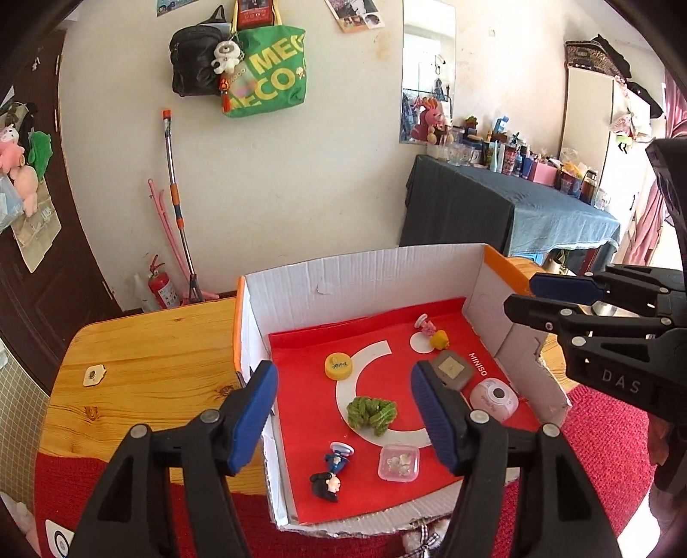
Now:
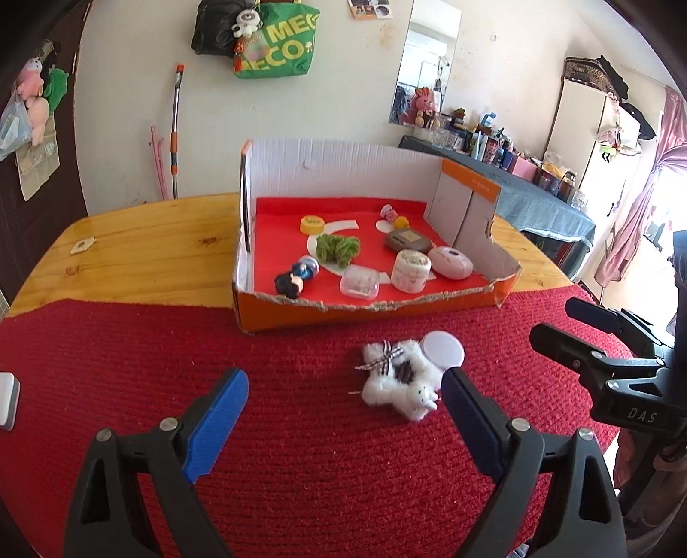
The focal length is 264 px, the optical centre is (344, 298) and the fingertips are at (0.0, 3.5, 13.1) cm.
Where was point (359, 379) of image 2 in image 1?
out of view
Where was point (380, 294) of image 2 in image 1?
[420, 474]
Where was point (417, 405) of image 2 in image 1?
out of view
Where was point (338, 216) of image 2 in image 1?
[367, 338]
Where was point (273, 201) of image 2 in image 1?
[289, 334]
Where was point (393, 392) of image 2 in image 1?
out of view
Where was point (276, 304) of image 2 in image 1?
[319, 535]
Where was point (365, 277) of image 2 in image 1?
[405, 461]
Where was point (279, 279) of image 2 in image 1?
[315, 483]
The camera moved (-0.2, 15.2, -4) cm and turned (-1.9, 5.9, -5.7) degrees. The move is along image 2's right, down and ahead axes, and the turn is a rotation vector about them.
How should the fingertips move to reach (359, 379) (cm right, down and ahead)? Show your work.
Same point in image 1: out of view, so can't triangulate
Depth ~ 17.9 cm
Right of the camera ~ 1.1 cm
Down from the camera ~ 5.8 cm
From the fingertips = (right, down, depth) - fingertips = (1.1, 5.8, 17.9) - (0.0, 3.5, 13.1) = (1.1, 2.3, 4.8) cm
Between the fingers? no
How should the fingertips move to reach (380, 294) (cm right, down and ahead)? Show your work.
Same point in image 1: (420, 474)
Lens distortion: too large to triangulate
Depth ~ 24.6 cm
Right of the camera = (x - centre x) * depth / focal length = (380 - 344) * 24.6 / 264 = 3.4 cm
Down from the camera = (y - centre y) * depth / focal length = (294 - 298) * 24.6 / 264 = -0.4 cm
From the fingertips = (right, down, depth) - fingertips = (3.4, -0.4, 24.6) - (0.0, 3.5, 13.1) = (3.4, -3.9, 11.5) cm
Between the fingers? no
